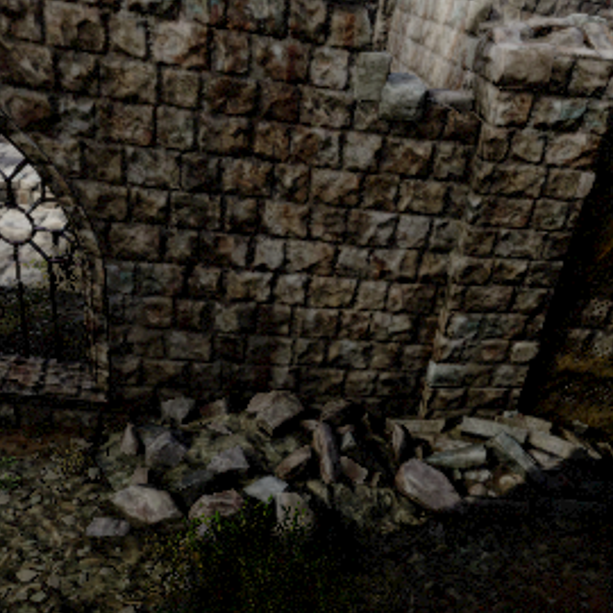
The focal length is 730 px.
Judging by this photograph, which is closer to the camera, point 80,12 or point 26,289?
point 80,12

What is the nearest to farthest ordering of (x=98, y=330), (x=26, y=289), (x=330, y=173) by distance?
(x=330, y=173) < (x=98, y=330) < (x=26, y=289)

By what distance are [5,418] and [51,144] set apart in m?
3.53

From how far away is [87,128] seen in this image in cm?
825

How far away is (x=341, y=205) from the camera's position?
28.3 ft

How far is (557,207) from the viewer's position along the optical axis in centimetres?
841

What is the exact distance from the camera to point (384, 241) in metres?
8.79

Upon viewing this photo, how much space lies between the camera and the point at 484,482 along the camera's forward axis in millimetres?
8923

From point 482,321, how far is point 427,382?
3.51ft

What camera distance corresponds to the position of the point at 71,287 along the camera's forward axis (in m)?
14.3

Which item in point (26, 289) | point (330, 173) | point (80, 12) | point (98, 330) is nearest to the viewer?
point (80, 12)

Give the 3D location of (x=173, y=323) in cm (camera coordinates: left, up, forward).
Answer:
(159, -26, 910)

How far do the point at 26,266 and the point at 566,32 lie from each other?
36.2ft

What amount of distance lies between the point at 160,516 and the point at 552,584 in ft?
14.1

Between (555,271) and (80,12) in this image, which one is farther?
(555,271)

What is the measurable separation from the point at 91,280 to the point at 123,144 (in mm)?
1618

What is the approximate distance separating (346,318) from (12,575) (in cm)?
470

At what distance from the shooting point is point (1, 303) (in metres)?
13.1

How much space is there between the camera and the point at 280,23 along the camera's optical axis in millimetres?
7898

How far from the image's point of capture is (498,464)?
908 cm

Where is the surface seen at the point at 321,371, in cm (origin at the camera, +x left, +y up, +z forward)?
(-21, -88, 946)

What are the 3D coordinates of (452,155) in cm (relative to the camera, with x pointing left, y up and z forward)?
(-166, 163, 843)

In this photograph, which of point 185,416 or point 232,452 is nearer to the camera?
point 232,452
